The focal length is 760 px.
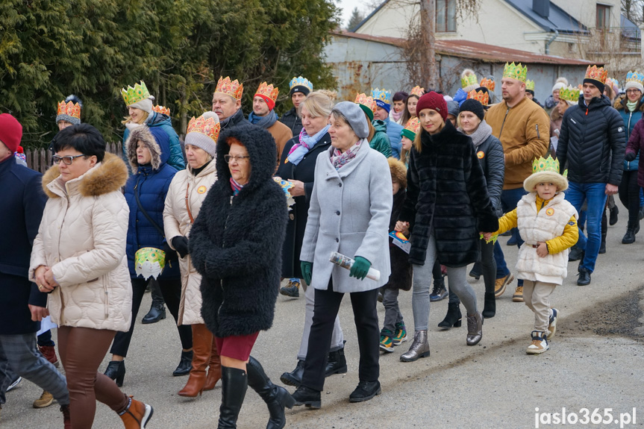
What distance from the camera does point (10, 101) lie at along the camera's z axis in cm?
953

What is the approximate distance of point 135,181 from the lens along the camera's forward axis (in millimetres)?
5984

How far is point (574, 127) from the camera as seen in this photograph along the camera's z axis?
9336mm

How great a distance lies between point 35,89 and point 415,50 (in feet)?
42.9

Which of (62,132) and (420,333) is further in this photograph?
(420,333)

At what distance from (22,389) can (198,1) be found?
869cm

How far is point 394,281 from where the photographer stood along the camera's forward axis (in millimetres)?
6625

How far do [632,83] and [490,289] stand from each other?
245 inches

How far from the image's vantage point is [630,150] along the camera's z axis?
1059cm

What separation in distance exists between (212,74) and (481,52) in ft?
58.5

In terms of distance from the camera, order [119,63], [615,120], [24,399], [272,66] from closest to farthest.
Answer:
[24,399] < [615,120] < [119,63] < [272,66]

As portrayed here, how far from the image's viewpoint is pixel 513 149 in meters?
8.62

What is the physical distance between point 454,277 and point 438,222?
1.62 feet

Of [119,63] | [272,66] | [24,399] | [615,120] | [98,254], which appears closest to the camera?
[98,254]

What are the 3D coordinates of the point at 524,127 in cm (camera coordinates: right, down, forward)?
(227, -97, 855)

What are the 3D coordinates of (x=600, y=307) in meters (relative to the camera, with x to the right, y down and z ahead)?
(2.86, 0.96, 7.81)

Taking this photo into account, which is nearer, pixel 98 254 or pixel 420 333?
pixel 98 254

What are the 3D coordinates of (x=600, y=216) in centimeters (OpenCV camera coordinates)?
(337, 3, 922)

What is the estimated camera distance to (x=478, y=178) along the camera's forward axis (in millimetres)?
6320

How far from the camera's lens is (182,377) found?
601 cm

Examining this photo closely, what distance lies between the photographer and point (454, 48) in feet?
96.2

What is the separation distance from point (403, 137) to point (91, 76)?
16.3 ft

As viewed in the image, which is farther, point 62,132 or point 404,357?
point 404,357
